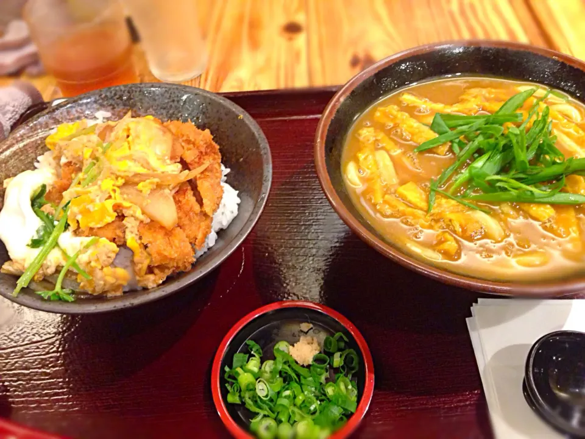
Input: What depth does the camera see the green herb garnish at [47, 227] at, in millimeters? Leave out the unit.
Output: 371
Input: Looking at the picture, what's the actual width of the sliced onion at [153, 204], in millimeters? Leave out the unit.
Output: 18
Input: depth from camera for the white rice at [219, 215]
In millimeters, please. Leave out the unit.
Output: 396
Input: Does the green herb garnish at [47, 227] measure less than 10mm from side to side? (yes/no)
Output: No.
